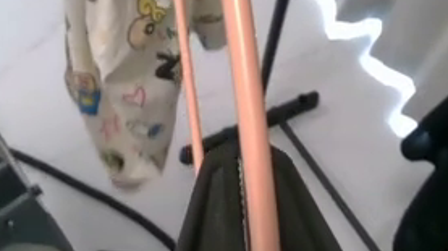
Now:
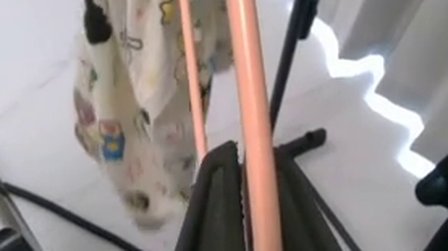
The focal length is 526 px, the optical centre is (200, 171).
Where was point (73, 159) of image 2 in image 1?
[65, 120]
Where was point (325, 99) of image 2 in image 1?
[320, 62]
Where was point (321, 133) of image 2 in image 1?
[313, 96]
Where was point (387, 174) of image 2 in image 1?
[377, 136]
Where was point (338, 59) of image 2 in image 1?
[336, 21]
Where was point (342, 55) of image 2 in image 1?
[339, 18]
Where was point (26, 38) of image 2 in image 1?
out of view
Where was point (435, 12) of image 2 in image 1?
out of view
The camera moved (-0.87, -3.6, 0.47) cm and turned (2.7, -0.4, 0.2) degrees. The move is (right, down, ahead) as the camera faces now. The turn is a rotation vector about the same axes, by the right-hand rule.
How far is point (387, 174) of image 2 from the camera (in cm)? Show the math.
Match in image 1: (377, 136)
Lens distortion: small
Without the rotation = (377, 136) rotated by (-2.7, 0.4, -0.2) degrees = (381, 160)
Parallax in y = 160 − 174 = -14 px
Pixels from centre = 160 − 171 = -11 px
Depth = (focal length × move down − pixels from centre × move ahead) / parallax = (526 × (-3.6) − (-11) × 0.47) / (-14) = (-1893.6 − (-5.17)) / (-14) = -1888.43 / (-14) = 134.9 cm
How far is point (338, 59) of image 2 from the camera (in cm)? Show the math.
Match in image 1: (336, 21)
Lens distortion: small
Without the rotation = (336, 21) rotated by (-2.7, 0.4, -0.2) degrees = (338, 47)
Parallax in y = 47 − 59 = -12 px
Pixels from centre = 47 − 171 = -124 px
Depth = (focal length × move down − pixels from centre × move ahead) / parallax = (526 × (-3.6) − (-124) × 0.47) / (-12) = (-1893.6 − (-58.28)) / (-12) = -1835.32 / (-12) = 152.9 cm
